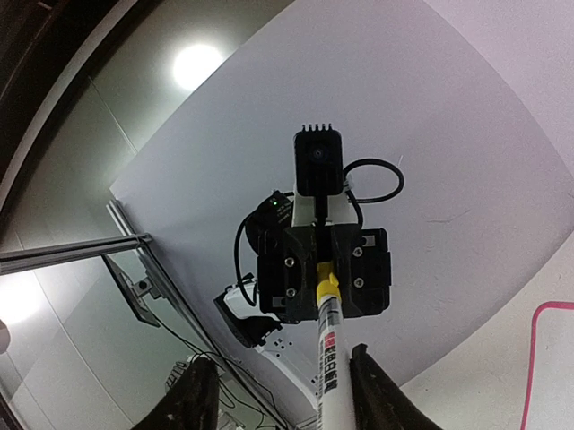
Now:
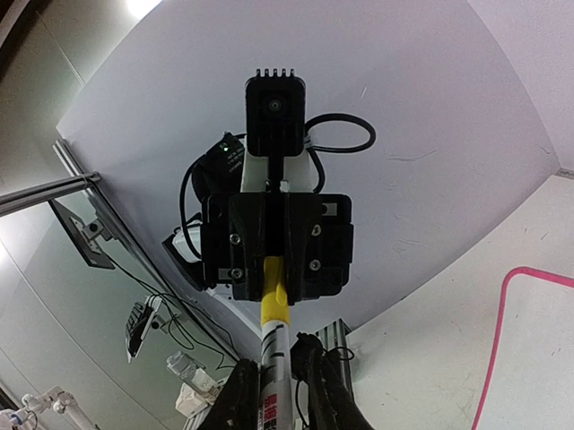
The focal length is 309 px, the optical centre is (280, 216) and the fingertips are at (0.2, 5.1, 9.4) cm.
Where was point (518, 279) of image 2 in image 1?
[547, 313]
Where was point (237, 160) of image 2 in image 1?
[285, 213]
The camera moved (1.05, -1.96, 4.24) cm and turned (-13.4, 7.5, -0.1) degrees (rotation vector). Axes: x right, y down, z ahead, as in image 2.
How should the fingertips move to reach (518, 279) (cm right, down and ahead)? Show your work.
In image 1: (547, 313)
Lens distortion: too large to triangulate
Estimated depth ≈ 21.1 cm
Right of the camera ≈ 20.9 cm
Down from the camera ≈ 5.5 cm
Offset = (right, down, depth) - fingertips = (20.9, 5.5, 21.1) - (0.2, 5.1, 9.4) = (20.7, 0.4, 11.7) cm
Is that point where the fingertips would close? no
